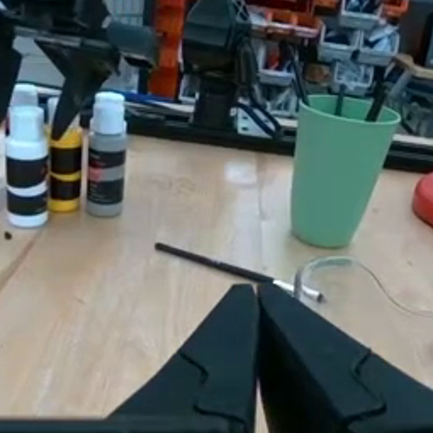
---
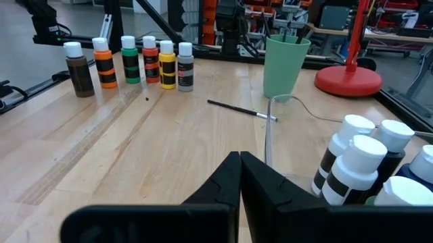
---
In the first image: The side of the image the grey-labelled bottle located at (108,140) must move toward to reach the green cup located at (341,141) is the right.
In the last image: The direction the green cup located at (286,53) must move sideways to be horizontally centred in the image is left.
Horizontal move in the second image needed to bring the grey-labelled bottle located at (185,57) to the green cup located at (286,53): right.
